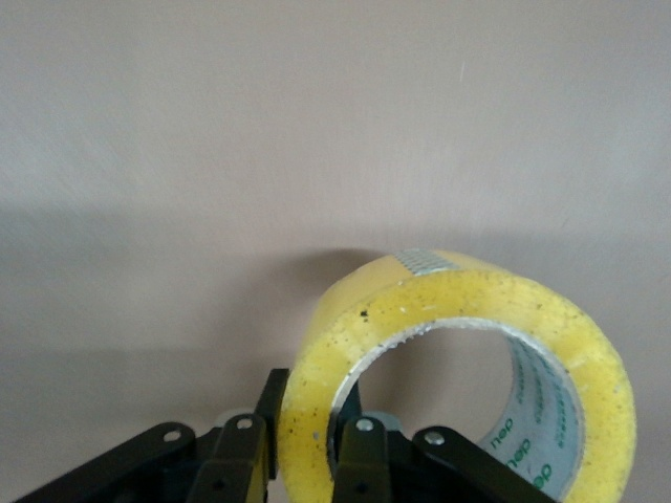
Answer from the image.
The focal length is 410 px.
Weighing point (419, 319) against point (288, 343) for camera distance, the nearer is point (419, 319).
Weighing point (18, 199) against the tape near (460, 304) for camera distance, the nearer is the tape near (460, 304).
Weighing point (617, 34) against point (46, 413) for camera distance, the nearer is point (46, 413).
